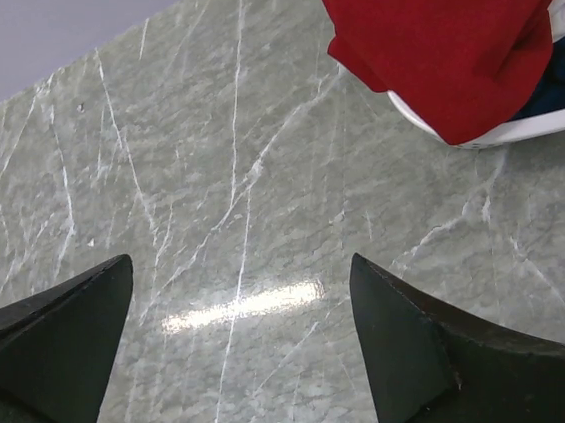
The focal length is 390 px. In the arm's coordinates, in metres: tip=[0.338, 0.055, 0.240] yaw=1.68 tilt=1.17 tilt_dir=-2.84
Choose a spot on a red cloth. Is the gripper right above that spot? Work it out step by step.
Red cloth: at (459, 46)
Going straight down, the gripper lands at: (356, 296)
Gap right in the image ≈ 0.095 m
Gap up in the image ≈ 0.138 m
Image right, in the arm's axes = (cos(yaw), sin(yaw)) = (cos(1.68), sin(1.68)) = (-0.109, 0.994)
Image up, in the arm's axes = (-sin(yaw), cos(yaw)) = (-0.994, -0.109)
Move = gap right × image right + gap up × image up = 0.095 × (-0.109, 0.994) + 0.138 × (-0.994, -0.109) = (-0.148, 0.079) m
Target = tip + move = (0.338, 0.055) + (-0.148, 0.079) = (0.190, 0.134) m
Length of the move = √((-0.148)² + 0.079²) = 0.168 m
Lined up (within 0.02 m)? 0.168 ≥ 0.02, so no
